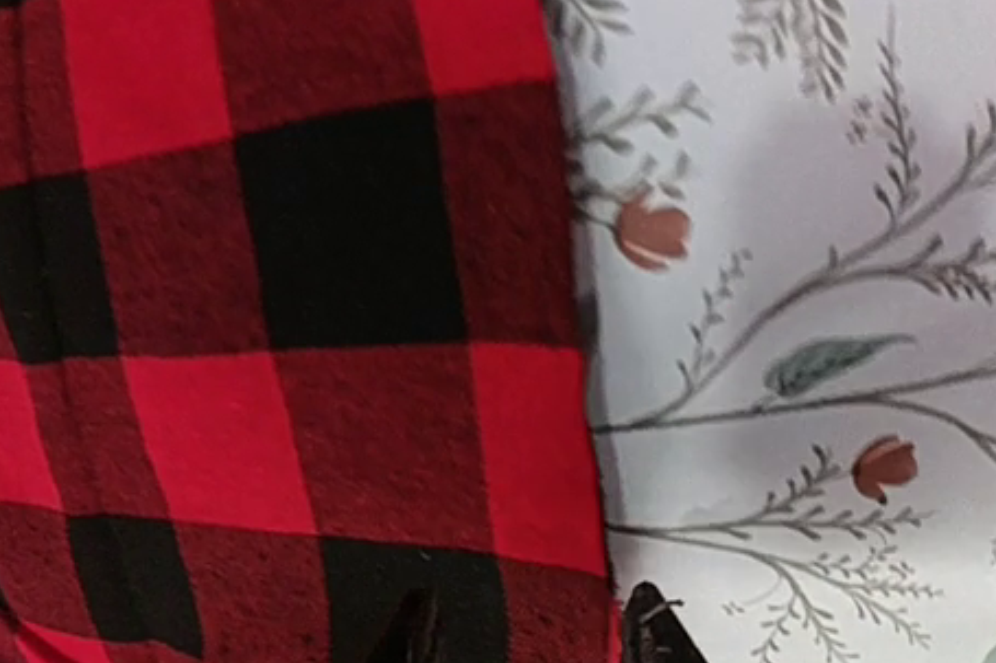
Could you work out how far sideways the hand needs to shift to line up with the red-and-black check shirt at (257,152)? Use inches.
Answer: left 1.9 inches
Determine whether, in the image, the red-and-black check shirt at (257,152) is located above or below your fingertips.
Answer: above
